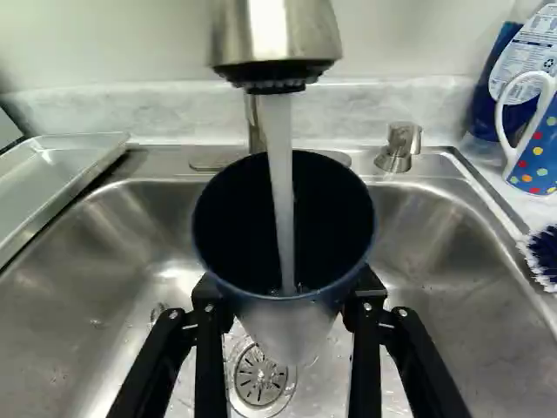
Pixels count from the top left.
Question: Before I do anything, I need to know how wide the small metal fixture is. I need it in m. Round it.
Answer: roughly 0.04 m

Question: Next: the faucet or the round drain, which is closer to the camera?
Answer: the faucet

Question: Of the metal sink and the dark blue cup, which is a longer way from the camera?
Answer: the metal sink

